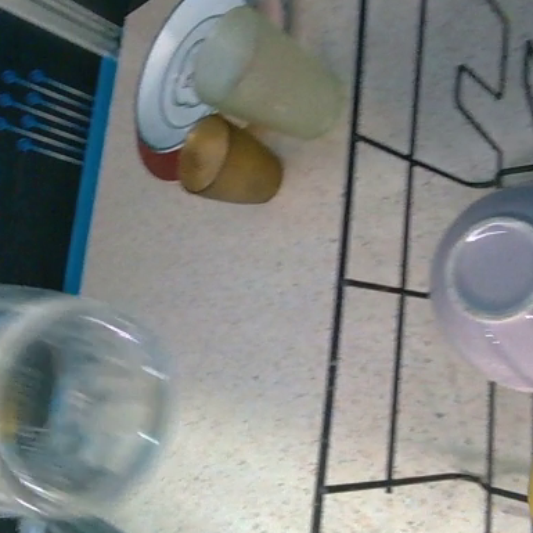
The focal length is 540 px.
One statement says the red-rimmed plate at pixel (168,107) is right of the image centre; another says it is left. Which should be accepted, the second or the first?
the second
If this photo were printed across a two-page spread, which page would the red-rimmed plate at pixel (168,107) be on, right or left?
left
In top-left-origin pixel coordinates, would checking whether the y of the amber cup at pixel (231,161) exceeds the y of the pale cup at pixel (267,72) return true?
yes
